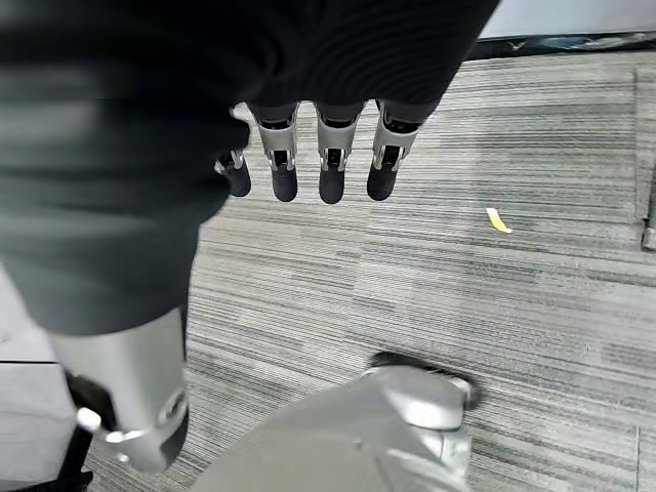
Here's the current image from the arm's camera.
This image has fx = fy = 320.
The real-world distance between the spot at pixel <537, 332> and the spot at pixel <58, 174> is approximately 0.69 metres.
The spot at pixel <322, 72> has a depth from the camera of 0.07 metres.
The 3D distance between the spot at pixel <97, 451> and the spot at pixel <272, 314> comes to 0.55 metres.
